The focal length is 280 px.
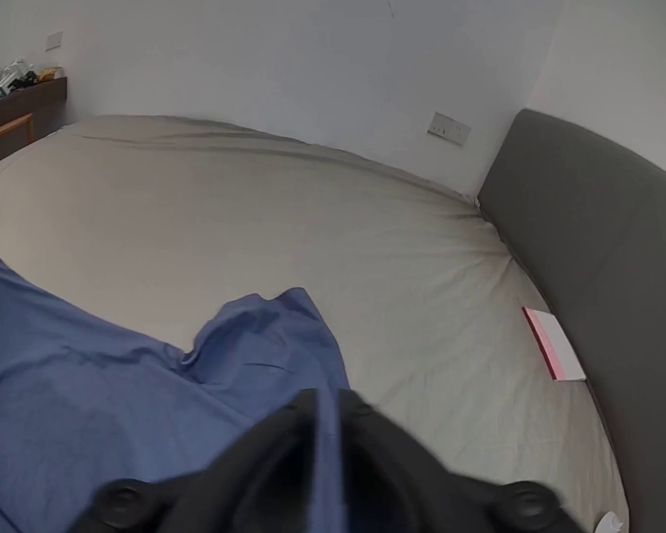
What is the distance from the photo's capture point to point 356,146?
109.4 centimetres

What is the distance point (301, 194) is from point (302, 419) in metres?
0.66

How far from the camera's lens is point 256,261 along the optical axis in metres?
0.46

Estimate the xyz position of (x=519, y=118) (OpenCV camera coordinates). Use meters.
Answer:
(0.771, -0.619, 0.866)

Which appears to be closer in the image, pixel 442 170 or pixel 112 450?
pixel 112 450

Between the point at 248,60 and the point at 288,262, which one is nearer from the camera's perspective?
the point at 288,262

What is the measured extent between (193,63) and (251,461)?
134.7 cm

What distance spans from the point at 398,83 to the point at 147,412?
121.0 cm

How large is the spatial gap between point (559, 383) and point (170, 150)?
121.2cm

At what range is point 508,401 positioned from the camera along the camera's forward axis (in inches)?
14.08

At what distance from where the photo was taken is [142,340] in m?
0.28

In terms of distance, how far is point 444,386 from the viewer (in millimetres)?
359

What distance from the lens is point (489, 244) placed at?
81.7 centimetres

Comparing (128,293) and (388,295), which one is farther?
(388,295)

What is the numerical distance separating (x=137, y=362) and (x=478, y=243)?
2.916 ft

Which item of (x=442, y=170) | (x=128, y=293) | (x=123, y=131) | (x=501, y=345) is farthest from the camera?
(x=442, y=170)

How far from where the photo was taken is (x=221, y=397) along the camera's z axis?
270 mm

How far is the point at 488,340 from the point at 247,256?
470 mm

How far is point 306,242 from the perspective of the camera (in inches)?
21.12

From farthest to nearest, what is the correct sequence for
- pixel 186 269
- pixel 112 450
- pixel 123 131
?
1. pixel 123 131
2. pixel 186 269
3. pixel 112 450

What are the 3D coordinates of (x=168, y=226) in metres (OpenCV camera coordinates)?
(-0.315, -0.080, 0.465)

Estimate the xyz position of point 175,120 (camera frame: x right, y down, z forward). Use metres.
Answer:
(-0.679, -0.640, 0.961)

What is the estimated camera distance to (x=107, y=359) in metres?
0.25
